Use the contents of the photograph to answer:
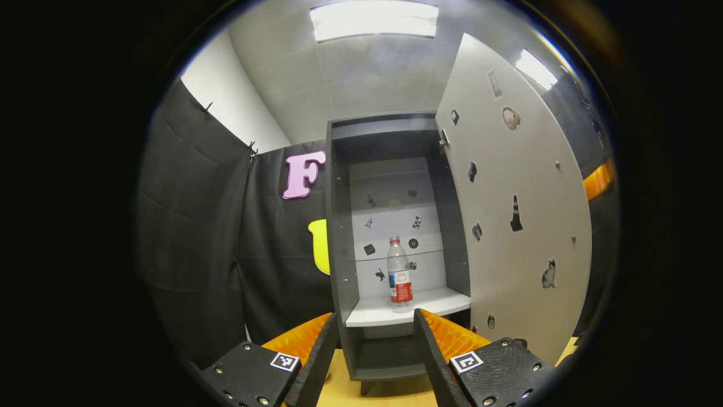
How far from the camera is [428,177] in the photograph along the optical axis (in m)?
0.777

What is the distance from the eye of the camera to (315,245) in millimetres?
945

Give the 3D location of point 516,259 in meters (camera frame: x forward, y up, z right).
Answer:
(0.245, -0.100, 0.252)

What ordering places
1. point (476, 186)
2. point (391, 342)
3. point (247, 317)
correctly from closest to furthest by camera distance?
1. point (476, 186)
2. point (391, 342)
3. point (247, 317)

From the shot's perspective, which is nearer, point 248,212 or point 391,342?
point 391,342

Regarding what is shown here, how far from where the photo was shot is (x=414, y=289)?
67.1 centimetres

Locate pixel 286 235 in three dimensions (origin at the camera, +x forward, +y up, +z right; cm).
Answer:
(99.5, -18.5, -39.7)

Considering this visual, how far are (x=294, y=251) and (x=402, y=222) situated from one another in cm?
56.9

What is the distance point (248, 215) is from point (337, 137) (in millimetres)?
832

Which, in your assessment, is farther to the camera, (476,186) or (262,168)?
(262,168)

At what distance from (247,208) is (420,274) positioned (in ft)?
3.431

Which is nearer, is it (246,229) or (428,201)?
(428,201)

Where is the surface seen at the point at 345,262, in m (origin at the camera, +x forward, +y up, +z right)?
(0.557, -0.190, -0.049)

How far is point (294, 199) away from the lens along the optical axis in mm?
1084

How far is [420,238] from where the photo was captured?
72.2 cm

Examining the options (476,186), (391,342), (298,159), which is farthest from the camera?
(298,159)

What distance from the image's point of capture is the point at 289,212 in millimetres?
1053

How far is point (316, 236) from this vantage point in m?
0.965

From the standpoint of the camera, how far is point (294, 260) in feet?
3.068

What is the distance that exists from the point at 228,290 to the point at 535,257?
1.303 metres

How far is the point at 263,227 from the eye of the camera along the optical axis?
1.034 meters

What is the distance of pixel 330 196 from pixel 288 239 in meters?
0.613

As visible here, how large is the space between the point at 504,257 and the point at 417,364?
459 millimetres
